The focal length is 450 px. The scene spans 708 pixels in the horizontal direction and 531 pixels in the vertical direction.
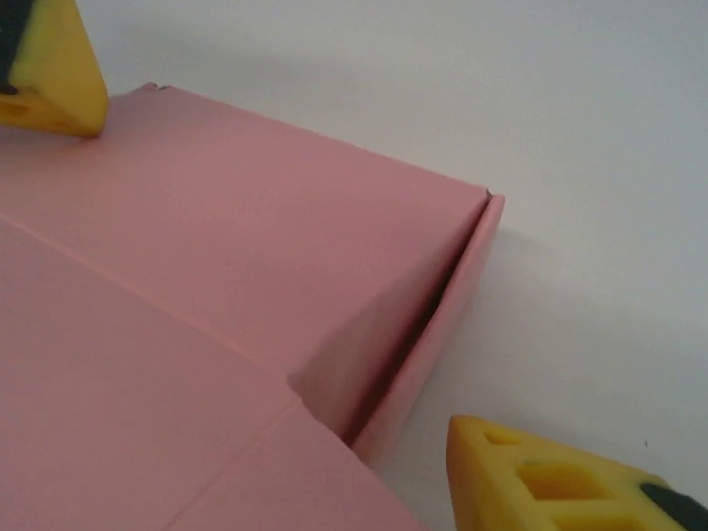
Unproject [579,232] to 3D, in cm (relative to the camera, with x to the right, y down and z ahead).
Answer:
(8.8, -1.3, 17.2)

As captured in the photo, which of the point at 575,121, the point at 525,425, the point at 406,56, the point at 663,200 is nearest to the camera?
the point at 525,425

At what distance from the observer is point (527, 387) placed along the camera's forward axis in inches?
5.29

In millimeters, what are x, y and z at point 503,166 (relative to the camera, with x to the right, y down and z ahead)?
(67, -44, 199)

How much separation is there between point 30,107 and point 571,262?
0.173 m

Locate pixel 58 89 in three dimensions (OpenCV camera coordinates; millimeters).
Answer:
(-74, -44, 112)

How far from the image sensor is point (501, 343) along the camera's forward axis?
14.4 centimetres

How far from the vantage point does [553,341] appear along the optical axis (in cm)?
14.4

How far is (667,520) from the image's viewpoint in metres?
0.056

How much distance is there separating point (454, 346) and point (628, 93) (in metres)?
0.183

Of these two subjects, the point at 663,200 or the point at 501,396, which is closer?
the point at 501,396

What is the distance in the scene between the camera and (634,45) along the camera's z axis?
263 millimetres

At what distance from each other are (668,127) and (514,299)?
135mm

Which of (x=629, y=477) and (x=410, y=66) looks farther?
(x=410, y=66)

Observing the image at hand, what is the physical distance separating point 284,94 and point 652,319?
0.668 feet

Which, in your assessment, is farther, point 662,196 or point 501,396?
point 662,196

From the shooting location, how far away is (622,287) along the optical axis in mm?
155

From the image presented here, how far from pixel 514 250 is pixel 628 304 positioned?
4.2 cm

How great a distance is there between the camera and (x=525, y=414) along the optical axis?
5.09 inches

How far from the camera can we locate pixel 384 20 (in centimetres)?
30.0

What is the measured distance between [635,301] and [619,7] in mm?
249

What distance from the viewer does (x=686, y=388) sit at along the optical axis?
0.432ft

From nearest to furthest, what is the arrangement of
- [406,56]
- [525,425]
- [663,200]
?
[525,425] → [663,200] → [406,56]
